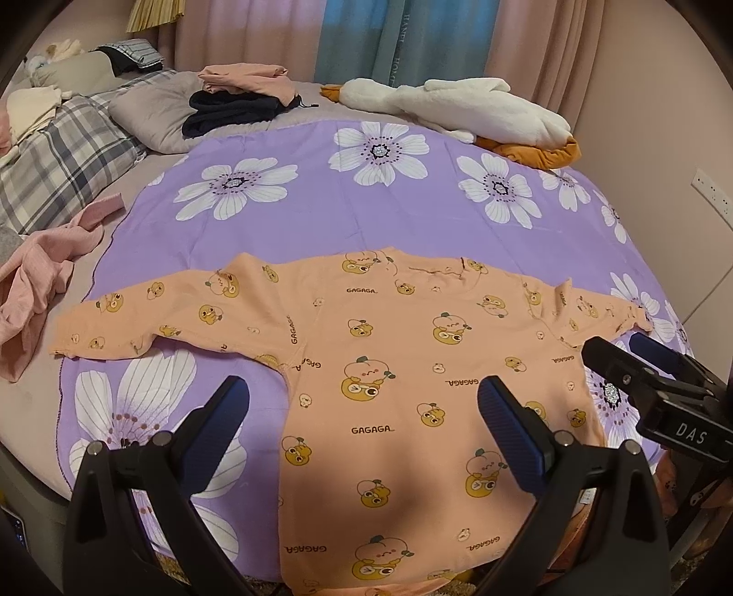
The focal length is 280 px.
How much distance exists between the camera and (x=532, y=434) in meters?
0.068

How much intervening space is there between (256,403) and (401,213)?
0.366 m

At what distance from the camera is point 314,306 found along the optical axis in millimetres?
296

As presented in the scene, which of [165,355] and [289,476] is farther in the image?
[165,355]

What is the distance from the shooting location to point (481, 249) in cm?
42.6

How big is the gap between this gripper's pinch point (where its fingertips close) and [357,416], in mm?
110

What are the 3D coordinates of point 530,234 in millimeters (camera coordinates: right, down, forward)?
(337, -134, 500)

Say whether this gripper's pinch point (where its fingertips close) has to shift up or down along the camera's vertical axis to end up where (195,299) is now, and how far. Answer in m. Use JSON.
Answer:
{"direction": "up", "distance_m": 0.034}

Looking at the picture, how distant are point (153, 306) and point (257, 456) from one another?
0.211 meters

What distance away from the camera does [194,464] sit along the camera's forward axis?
6.1 centimetres

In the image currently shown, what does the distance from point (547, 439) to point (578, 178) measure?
3.393ft

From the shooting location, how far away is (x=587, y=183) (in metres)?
0.699

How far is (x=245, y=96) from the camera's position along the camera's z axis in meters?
0.522

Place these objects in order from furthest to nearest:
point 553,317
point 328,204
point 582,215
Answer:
point 582,215 > point 328,204 > point 553,317

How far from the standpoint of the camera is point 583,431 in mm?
221

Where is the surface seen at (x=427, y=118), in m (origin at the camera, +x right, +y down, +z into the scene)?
(0.181, -0.548, 0.714)

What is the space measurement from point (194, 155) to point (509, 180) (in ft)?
2.579

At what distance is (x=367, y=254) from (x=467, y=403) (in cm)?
21.9

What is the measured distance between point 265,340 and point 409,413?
0.478ft

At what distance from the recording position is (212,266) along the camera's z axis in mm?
315

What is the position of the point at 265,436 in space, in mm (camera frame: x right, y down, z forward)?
(-83, 111, 198)

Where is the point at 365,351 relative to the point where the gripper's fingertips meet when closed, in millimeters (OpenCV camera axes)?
(-1, 15, 137)

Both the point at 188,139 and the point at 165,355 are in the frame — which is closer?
the point at 165,355

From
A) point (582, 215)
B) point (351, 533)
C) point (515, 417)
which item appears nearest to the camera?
point (515, 417)

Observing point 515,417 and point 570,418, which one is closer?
point 515,417

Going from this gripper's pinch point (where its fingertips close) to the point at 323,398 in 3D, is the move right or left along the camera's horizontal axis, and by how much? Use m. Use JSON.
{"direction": "left", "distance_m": 0.037}

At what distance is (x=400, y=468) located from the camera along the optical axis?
0.193 m
